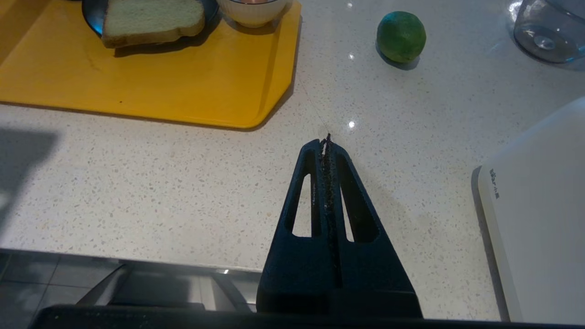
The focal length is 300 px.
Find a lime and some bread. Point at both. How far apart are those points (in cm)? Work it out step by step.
Lime: at (401, 39), depth ≈ 40.6 cm
Bread: at (140, 21), depth ≈ 40.3 cm
Offset in the image plane ≈ 35.8 cm
Depth offset = 40.6 - 40.3 = 0.3 cm
Total distance = √(offset in the image plane² + depth offset²) = √(35.8² + 0.3²) = 35.8 cm
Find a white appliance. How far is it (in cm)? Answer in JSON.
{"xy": [531, 179], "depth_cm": 26.8}
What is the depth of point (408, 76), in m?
0.437
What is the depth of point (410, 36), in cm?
40.1
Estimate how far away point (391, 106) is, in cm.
40.9
